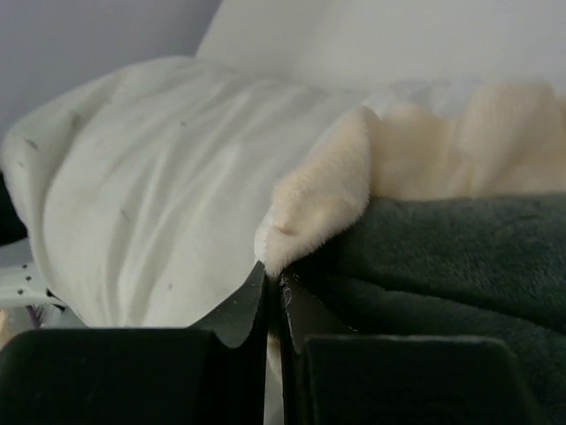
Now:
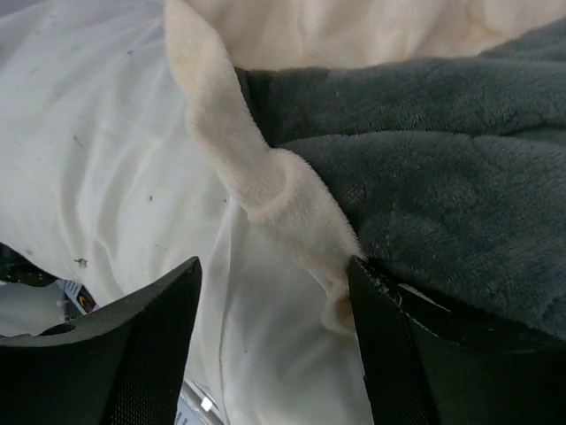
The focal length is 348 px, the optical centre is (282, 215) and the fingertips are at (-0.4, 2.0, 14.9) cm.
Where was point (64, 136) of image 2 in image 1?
[115, 213]
